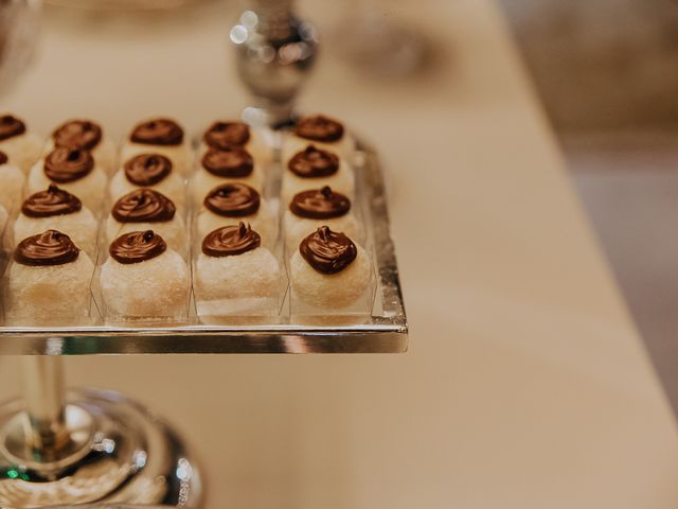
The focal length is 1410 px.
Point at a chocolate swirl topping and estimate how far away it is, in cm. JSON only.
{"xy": [47, 249], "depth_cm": 49.8}
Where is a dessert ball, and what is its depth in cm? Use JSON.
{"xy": [49, 281], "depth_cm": 48.9}
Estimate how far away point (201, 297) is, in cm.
50.4
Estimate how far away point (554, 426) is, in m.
0.617
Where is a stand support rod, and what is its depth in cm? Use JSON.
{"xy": [45, 404], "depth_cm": 56.8}
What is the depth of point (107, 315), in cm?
49.3
